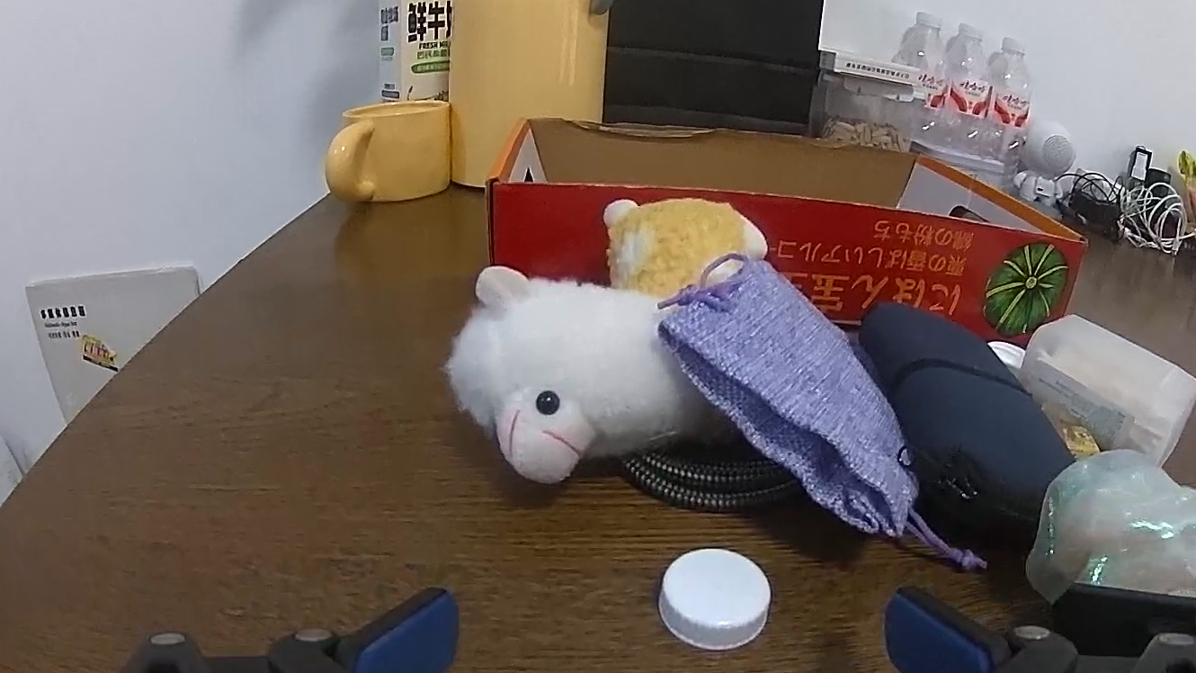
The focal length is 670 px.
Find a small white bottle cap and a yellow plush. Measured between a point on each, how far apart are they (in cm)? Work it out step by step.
Small white bottle cap: at (716, 602), depth ~ 17.0 cm
Yellow plush: at (678, 242), depth ~ 23.3 cm
Difference across the image ~ 11.2 cm
Depth difference = 23.3 - 17.0 = 6.3 cm
Total distance = sqrt(difference across the image**2 + depth difference**2) = sqrt(11.2**2 + 6.3**2) = 12.9 cm
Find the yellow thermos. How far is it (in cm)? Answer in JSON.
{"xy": [530, 26], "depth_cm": 46.1}
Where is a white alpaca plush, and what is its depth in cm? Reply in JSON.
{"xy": [552, 386], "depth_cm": 18.7}
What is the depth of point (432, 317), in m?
0.320
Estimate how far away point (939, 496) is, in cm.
20.0
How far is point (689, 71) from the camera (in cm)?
62.0
